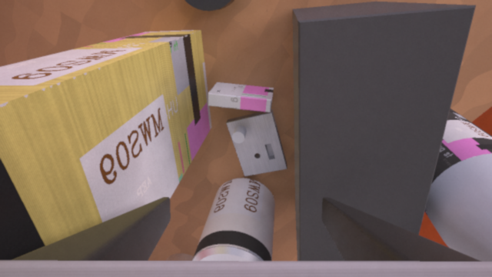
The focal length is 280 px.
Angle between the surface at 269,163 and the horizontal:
1 degree
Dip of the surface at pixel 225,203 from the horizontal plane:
90 degrees
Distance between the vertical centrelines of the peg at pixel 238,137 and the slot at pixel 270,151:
4 cm
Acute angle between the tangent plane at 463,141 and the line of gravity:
0 degrees
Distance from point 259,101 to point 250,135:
6 cm
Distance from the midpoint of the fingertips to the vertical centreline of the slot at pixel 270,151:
5 cm
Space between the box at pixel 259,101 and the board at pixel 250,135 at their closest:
1 cm
